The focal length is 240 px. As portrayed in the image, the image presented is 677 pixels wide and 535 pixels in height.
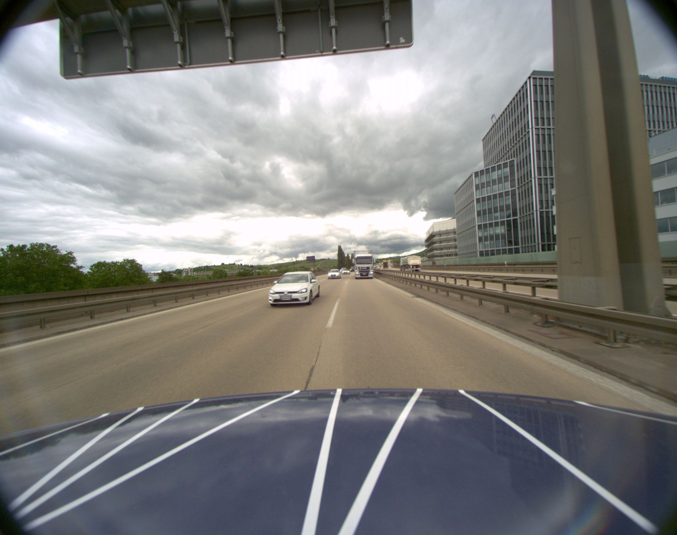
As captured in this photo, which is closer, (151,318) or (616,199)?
(616,199)

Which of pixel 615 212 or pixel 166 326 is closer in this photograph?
pixel 615 212

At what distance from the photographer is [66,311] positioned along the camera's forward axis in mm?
7213

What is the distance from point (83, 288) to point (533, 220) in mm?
118756

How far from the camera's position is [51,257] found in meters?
57.7

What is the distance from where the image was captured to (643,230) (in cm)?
406

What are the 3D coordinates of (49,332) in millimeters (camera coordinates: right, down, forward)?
(-8540, 1833, 6993)

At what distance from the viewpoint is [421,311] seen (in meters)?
8.36

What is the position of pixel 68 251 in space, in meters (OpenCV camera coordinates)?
(-71.21, -4.97, 62.45)

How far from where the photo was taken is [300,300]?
9584mm

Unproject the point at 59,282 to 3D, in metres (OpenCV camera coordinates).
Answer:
(-67.74, 3.00, 57.43)

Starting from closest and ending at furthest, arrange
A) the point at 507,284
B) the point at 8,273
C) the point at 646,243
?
the point at 646,243 < the point at 507,284 < the point at 8,273

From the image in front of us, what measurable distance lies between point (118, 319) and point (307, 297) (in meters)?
6.95

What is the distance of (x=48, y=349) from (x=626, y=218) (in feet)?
41.2

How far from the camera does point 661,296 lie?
402 cm

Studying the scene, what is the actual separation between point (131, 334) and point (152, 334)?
0.68 m

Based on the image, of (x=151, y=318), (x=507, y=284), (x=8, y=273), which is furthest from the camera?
(x=8, y=273)

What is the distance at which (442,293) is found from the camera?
12029 millimetres

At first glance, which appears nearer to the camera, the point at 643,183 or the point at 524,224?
the point at 643,183

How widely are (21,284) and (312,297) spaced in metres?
83.4

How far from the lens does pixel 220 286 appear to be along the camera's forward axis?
15.7m

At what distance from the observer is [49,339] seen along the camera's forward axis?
251 inches

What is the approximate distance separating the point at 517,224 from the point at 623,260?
8044 centimetres
